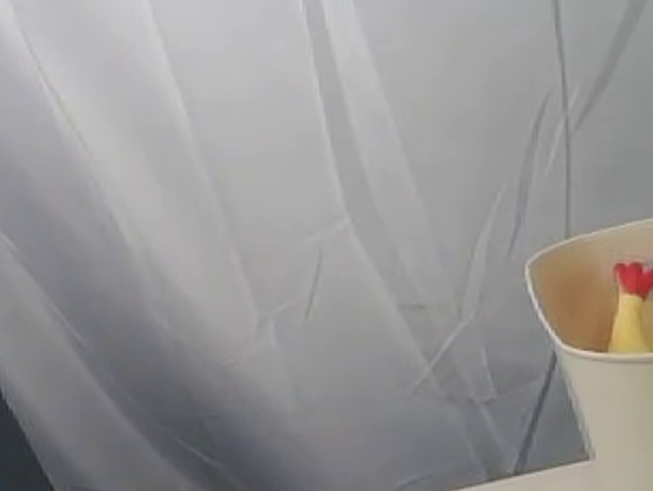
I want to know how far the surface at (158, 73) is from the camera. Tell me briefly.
That's 0.817 metres.

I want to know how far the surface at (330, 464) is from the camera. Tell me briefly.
That's 0.910 metres.

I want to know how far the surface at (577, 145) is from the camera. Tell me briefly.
That's 0.813 metres.

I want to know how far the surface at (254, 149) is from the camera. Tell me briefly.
That's 0.826 metres.

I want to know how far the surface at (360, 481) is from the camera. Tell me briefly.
That's 0.912 metres.

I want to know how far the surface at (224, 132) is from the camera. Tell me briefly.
That's 0.825 metres.

